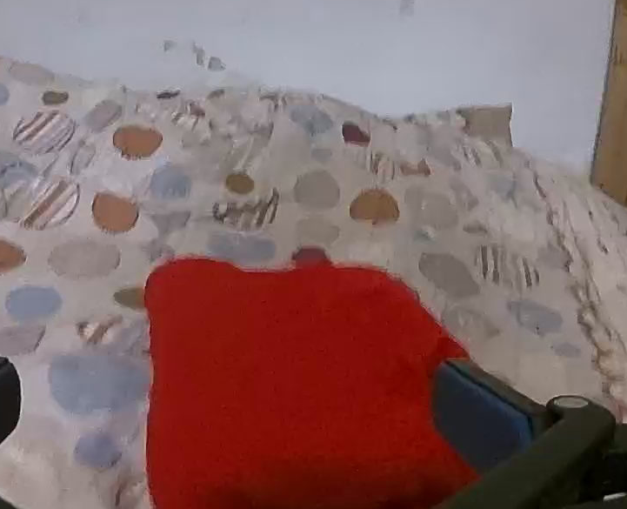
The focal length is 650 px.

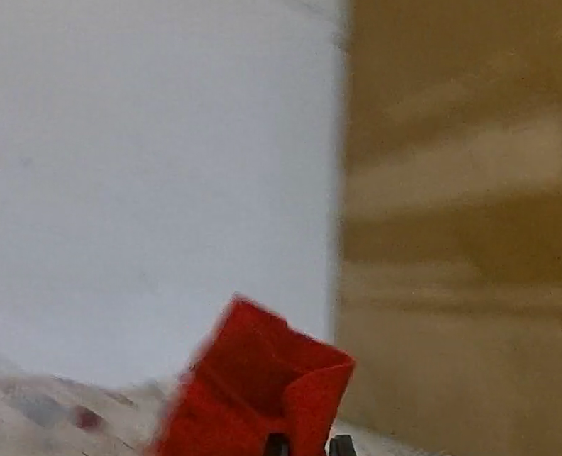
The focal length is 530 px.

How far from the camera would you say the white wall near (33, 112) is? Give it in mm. Looks like 1300 mm.
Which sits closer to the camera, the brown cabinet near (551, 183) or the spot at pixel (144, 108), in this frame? The brown cabinet near (551, 183) is closest.
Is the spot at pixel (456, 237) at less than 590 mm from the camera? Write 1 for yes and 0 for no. 0
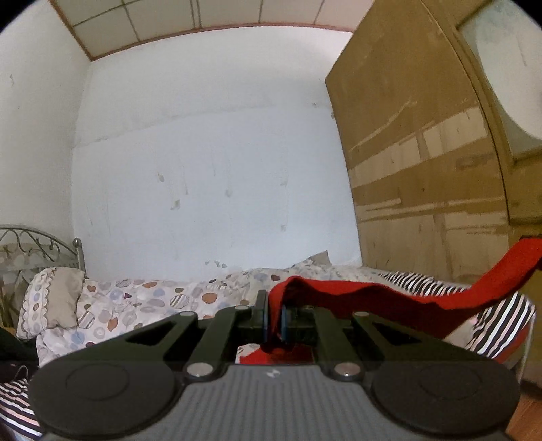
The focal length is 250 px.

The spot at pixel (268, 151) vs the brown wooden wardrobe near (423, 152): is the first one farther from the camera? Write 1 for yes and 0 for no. 1
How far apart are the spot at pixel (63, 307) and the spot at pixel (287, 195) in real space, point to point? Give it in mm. It's about 1554 mm.
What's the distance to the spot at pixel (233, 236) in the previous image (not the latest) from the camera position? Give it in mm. Its depth is about 1498 mm.
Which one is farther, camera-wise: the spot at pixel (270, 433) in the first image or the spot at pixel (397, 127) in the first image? Probably the spot at pixel (397, 127) in the first image.
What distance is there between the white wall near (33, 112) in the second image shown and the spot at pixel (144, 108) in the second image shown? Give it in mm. I get 314 mm.
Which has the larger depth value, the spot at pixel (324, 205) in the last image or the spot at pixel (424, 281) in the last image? It's the spot at pixel (324, 205) in the last image.
